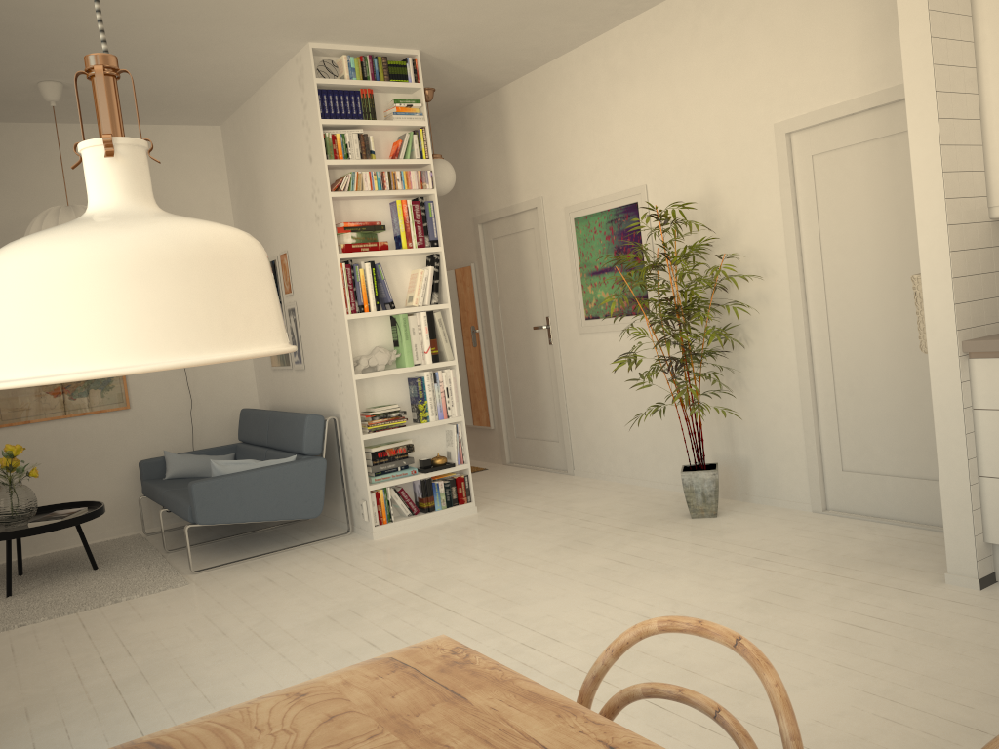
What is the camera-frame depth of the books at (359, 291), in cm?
517.8
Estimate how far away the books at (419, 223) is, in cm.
539.9
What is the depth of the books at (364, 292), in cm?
518.7
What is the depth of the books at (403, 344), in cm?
533.8
